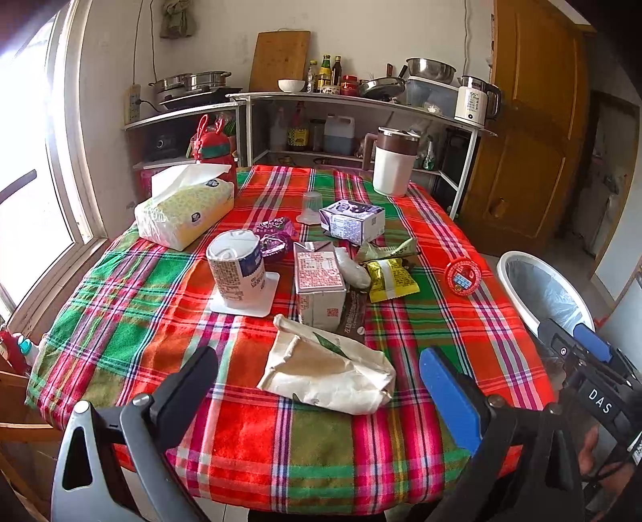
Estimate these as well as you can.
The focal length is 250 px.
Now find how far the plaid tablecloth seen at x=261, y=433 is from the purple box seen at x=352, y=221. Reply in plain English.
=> Roughly 23.9 centimetres.
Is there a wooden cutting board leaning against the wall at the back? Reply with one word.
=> Yes
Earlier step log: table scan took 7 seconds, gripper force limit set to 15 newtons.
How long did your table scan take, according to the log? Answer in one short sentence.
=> The table scan took 7 seconds.
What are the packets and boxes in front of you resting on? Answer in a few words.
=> A table with a checked cloth
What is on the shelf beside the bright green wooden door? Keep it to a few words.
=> The door is brown, not green; pans and a kettle
